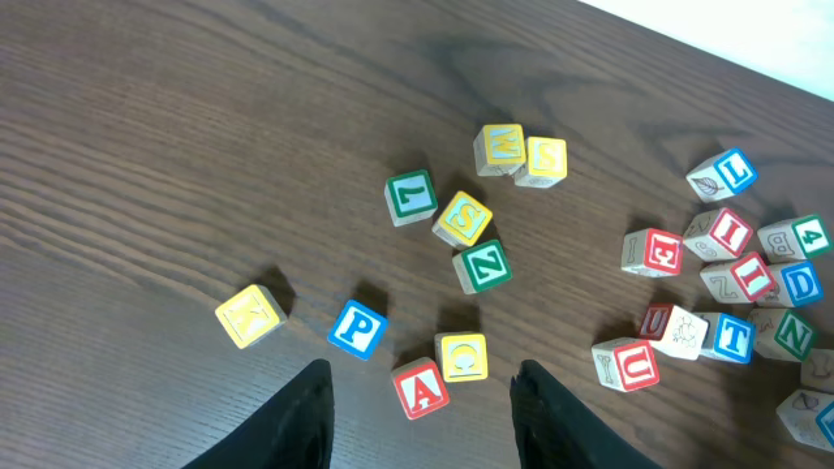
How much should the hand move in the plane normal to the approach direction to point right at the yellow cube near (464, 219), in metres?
It's 0.031 m right and 0.049 m down in the gripper's frame.
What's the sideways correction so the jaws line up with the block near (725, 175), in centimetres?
My estimate is 24.2 cm right.
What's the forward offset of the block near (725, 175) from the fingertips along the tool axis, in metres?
0.250 m forward.
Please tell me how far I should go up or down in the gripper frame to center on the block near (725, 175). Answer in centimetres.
In the tool frame, the vertical correction needed to align with the block near (725, 175) is 3.2 cm down.
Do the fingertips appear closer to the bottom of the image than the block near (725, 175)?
Yes.
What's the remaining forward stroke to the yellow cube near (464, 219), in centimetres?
Still 20.2 cm.
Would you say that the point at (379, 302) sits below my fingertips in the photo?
No.
